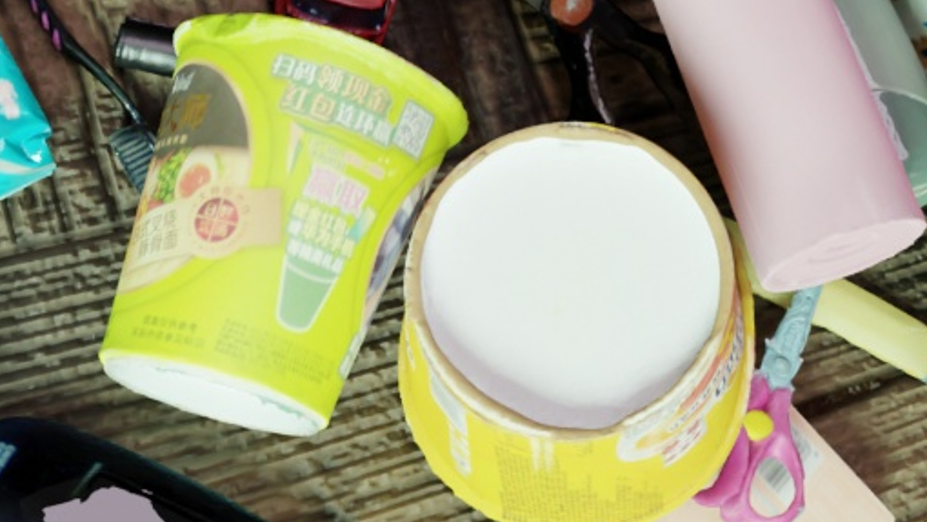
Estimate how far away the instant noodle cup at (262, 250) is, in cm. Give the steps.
Edge pixels: (283, 17), (286, 436)
True size ≈ 14.8 cm
Size in the image = √((286 − 283)² + (436 − 17)²) = 419 px
Focal length ≈ 1670 px
Distance from the camera = focal length × true size / size in the image = 1670 × 14.8 / 419 = 59.0 cm
